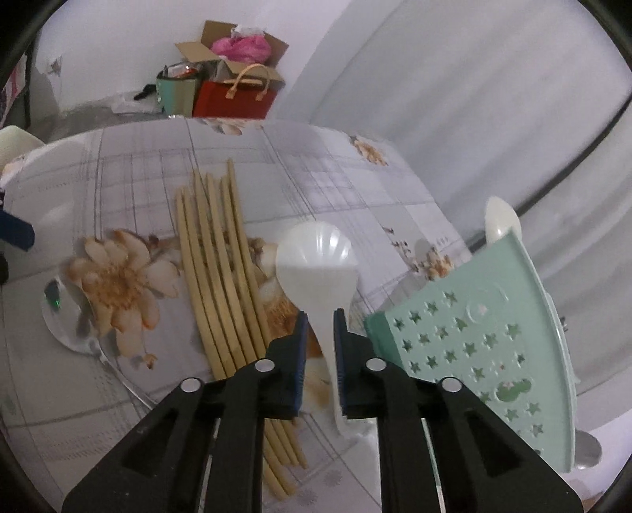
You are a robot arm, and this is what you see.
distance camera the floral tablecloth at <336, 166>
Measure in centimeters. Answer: The floral tablecloth at <336, 166> sits about 31.9 centimeters away.
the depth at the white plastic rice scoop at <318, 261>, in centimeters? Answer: I'd estimate 20.5 centimeters.
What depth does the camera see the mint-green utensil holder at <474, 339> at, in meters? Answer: It's 0.116 meters away.
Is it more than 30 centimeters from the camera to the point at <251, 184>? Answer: no
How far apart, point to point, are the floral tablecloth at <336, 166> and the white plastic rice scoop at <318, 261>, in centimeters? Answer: Approximately 17.3 centimeters.
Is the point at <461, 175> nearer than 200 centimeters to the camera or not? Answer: yes
